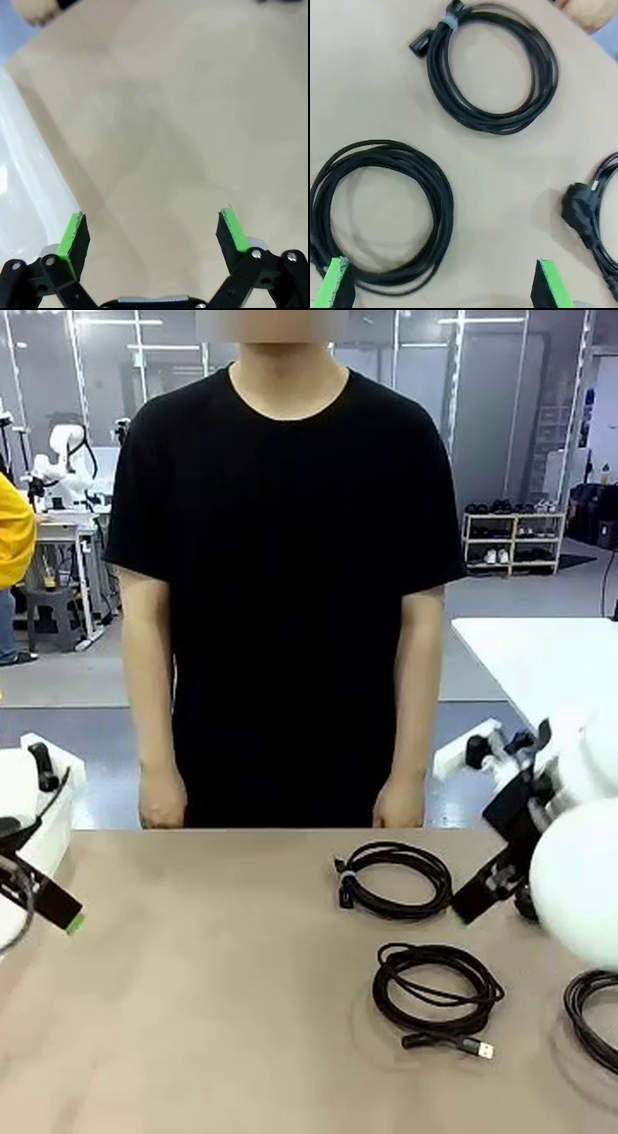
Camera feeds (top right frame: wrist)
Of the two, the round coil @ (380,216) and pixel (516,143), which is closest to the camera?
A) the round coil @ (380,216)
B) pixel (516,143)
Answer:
A
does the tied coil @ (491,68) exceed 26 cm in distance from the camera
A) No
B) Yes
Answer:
B
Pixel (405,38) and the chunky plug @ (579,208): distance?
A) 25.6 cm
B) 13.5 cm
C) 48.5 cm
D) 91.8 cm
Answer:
A
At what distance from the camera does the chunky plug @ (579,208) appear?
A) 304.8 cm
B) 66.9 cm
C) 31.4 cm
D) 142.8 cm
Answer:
C
